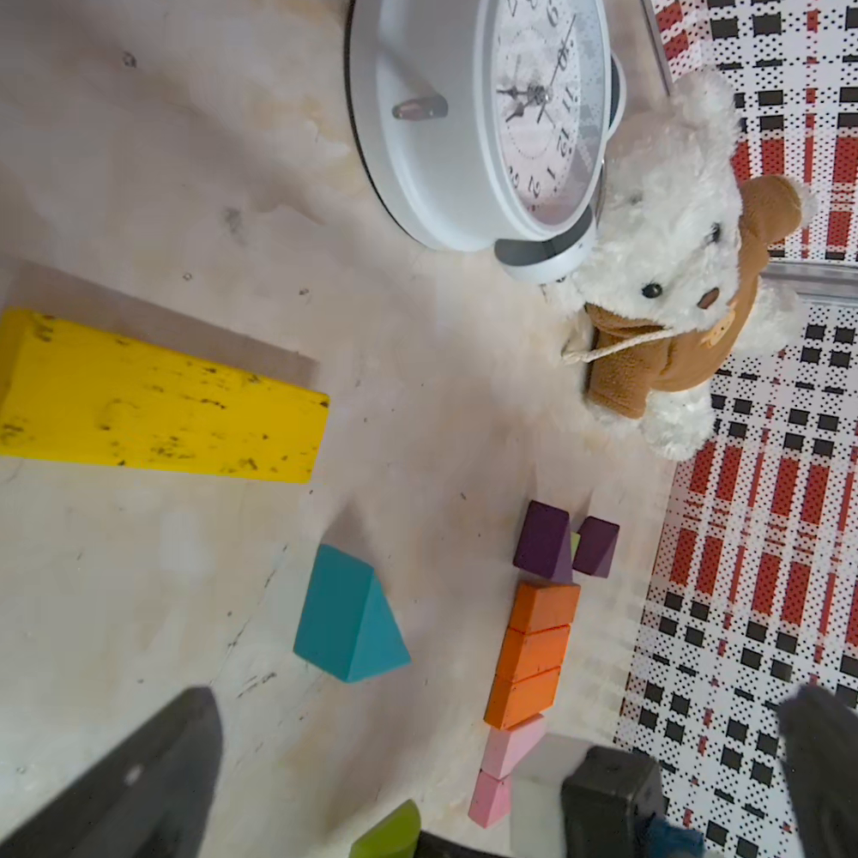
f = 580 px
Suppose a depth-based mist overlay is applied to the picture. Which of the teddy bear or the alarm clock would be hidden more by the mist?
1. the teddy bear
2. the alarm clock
1

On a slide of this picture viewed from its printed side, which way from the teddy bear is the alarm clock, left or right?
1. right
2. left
2

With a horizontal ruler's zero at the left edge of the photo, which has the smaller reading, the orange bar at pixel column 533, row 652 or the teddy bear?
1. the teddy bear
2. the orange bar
2

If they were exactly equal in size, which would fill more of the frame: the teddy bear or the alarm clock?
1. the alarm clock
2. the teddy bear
1

